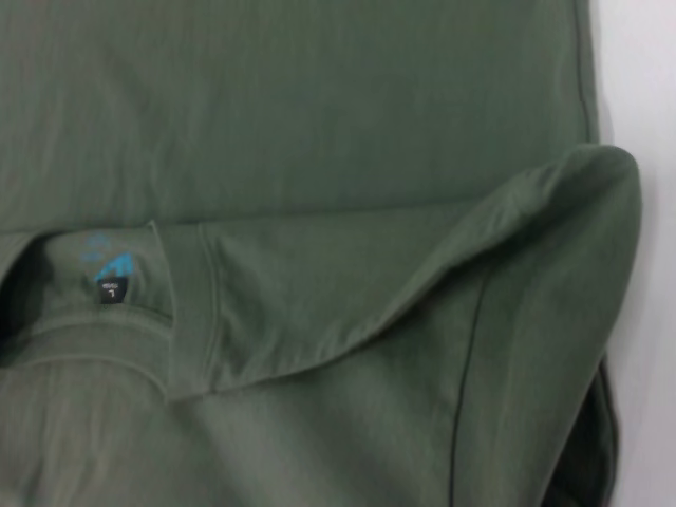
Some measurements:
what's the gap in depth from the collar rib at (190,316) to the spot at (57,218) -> roughly 8.0 cm
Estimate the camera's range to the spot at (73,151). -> roughly 41.1 cm
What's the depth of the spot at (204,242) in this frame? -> roughly 33.0 cm
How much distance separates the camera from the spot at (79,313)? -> roughly 36.5 cm
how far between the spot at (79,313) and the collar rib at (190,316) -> roughly 8.6 cm
